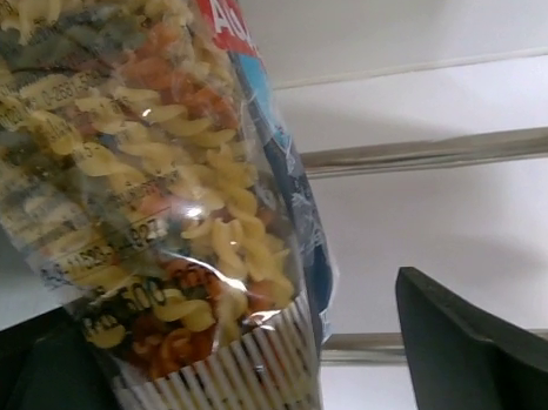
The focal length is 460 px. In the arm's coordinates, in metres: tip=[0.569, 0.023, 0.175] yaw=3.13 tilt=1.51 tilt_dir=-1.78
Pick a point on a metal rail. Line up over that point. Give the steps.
Metal rail: pixel (539, 142)
Going straight down, the gripper lands at: (29, 299)
Offset right in the image ≈ 0.206 m
Offset up in the image ≈ 0.174 m
Image right, in the arm's axes = (cos(yaw), sin(yaw)) = (cos(3.13), sin(3.13)) = (-1.000, 0.012)
Image up, in the arm's axes = (-sin(yaw), cos(yaw)) = (-0.012, -1.000)
Move = offset right × image right + offset up × image up = 0.206 × (-1.000, 0.012) + 0.174 × (-0.012, -1.000) = (-0.208, -0.172) m
New position = tip + move = (0.569, 0.023) + (-0.208, -0.172) = (0.361, -0.149) m
Length of the move = √((-0.208)² + (-0.172)²) = 0.270 m
Already lined up (within 0.02 m)? 0.270 ≥ 0.02, so no
